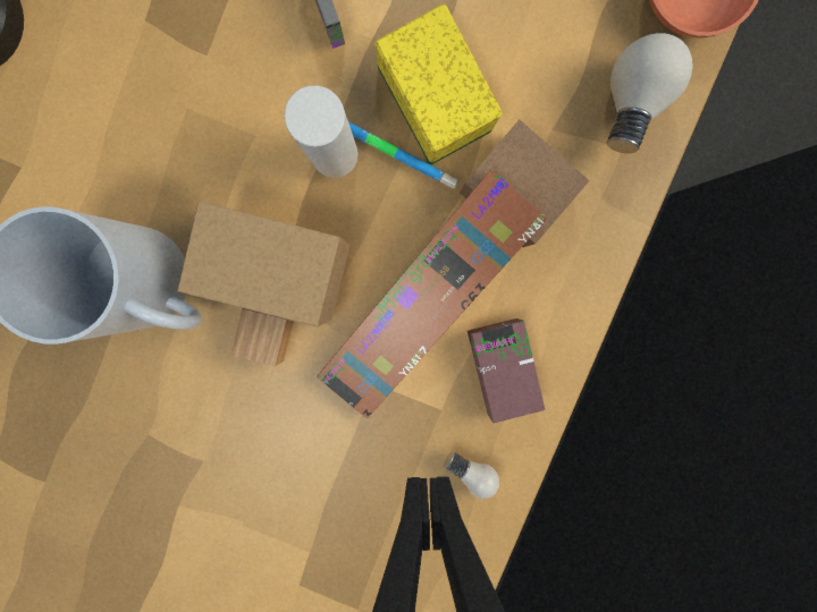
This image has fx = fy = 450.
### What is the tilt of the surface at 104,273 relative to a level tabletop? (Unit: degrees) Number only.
0

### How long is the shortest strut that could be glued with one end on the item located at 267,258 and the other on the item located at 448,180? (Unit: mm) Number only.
82

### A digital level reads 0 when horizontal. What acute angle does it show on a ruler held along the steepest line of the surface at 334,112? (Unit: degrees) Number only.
0

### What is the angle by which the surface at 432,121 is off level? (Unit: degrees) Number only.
0

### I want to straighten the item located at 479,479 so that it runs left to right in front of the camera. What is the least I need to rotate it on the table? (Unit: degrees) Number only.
33

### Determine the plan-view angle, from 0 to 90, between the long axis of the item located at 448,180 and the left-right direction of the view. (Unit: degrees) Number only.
27

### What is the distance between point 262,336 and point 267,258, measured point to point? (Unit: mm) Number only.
73

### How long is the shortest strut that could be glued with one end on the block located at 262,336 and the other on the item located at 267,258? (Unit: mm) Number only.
6

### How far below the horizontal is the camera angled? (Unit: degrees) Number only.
87

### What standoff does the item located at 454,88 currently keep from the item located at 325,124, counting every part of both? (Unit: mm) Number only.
47

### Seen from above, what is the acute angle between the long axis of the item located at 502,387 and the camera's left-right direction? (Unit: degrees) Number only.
76

